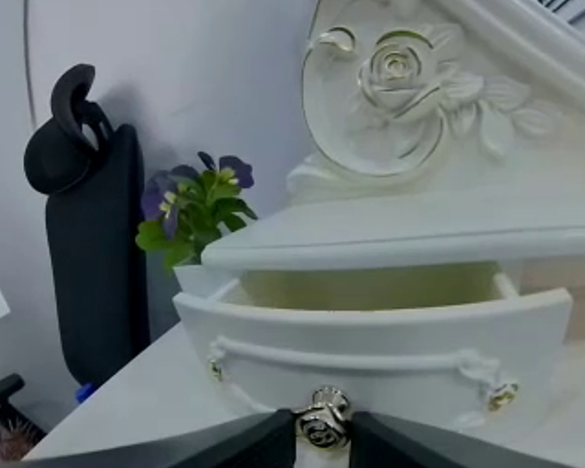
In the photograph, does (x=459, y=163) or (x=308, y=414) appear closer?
(x=308, y=414)

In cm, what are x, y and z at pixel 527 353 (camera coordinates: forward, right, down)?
(7.7, 9.0, 4.4)

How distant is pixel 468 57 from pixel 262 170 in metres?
0.26

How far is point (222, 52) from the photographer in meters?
0.35

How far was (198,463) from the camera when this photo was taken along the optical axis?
5.5 cm

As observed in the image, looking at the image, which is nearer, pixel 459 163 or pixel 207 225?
pixel 459 163

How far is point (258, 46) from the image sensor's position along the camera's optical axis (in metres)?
0.33

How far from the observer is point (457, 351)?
0.270 feet

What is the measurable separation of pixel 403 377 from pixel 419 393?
0.034 feet

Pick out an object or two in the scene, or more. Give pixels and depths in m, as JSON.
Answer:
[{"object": "metal rose-shaped knob", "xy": [326, 417], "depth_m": 0.091}, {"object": "small white drawer", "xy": [377, 339], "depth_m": 0.092}]

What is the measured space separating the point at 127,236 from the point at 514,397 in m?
0.39

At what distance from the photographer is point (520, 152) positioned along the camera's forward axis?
17.2 cm

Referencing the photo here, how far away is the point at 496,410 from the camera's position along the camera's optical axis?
8.0cm

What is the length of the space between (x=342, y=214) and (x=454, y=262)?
9.2cm

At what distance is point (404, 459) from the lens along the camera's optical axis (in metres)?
0.06

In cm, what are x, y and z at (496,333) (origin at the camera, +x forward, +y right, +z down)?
(7.8, 7.3, 3.4)

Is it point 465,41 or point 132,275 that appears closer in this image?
point 465,41

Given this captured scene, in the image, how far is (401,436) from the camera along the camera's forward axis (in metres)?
0.07
